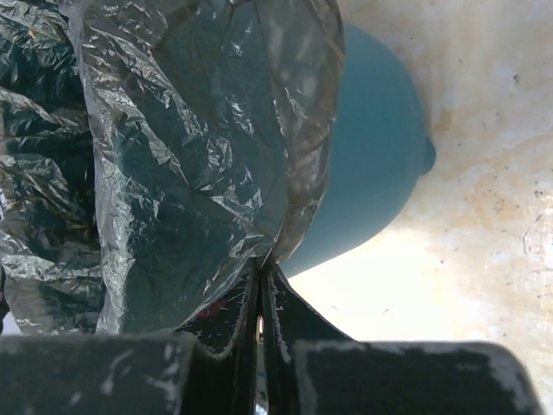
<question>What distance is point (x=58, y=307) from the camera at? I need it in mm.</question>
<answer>It's roughly 249 mm from the lens.</answer>
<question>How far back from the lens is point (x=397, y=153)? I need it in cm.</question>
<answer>Close to 27.6 cm.</answer>
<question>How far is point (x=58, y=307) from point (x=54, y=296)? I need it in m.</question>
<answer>Around 0.009 m, point to point.</answer>
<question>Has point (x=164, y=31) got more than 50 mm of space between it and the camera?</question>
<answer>Yes.</answer>
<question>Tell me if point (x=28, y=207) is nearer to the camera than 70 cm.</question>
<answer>Yes.</answer>
